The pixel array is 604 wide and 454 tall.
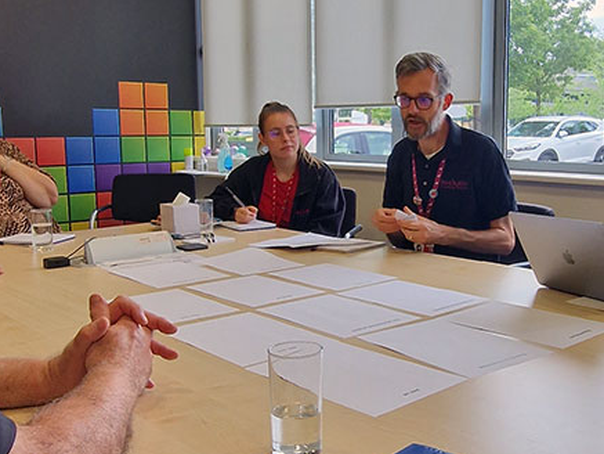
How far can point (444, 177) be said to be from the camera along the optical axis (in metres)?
2.78

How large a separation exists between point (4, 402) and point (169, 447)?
1.08 ft

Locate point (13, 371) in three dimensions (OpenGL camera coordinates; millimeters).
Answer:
(-473, -236, -1136)

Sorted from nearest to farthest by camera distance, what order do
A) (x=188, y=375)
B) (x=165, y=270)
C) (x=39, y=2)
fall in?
(x=188, y=375), (x=165, y=270), (x=39, y=2)

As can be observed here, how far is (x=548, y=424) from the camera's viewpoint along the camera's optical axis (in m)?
0.99

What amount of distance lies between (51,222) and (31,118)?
264 cm

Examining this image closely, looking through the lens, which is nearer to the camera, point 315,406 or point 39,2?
point 315,406

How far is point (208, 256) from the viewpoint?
2.37 meters

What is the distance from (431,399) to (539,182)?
270cm

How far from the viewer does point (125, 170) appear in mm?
5312

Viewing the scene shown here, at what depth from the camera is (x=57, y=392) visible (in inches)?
43.8

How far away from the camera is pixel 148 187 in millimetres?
4158

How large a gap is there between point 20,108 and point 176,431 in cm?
431

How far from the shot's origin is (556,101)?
12.3ft

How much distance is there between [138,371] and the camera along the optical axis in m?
1.10

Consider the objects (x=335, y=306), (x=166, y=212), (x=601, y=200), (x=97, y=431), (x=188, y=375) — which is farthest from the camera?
(x=601, y=200)

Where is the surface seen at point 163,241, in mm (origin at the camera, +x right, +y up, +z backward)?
(-482, -50, -2423)

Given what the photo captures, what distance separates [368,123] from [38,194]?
235 centimetres

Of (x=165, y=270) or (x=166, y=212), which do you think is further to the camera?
(x=166, y=212)

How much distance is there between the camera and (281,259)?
90.3 inches

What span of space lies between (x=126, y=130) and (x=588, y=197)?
339 centimetres

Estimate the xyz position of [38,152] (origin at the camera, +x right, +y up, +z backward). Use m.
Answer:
(-1.86, 0.52, -4.88)
